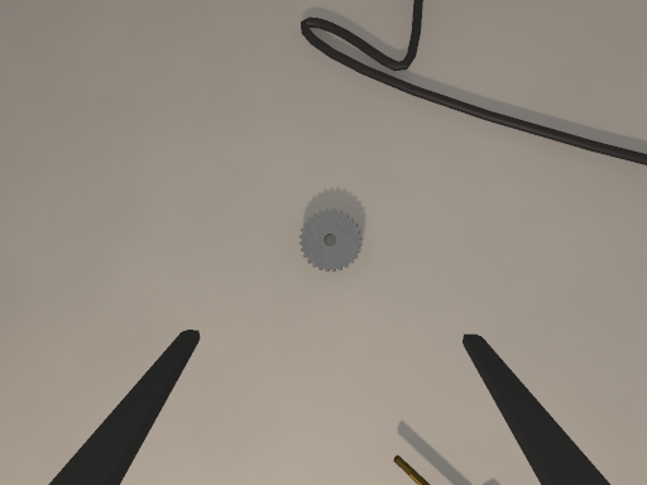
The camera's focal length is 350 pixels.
1. What distance along the pointing axis separates the jaws from the gear @ [320, 234]? [cm] A rough figure will do. Number only.
10
2. What distance along the pointing axis separates the jaws from pixel [319, 19]? [cm] A rough figure will do. Number only.
16
3. What distance along the pointing axis separates the jaws from pixel [154, 241]? [cm] A rough figure will do. Number only.
11
4. What distance along the pointing axis separates the jaws from pixel [598, 150]? [cm] A rough figure will do. Number only.
10
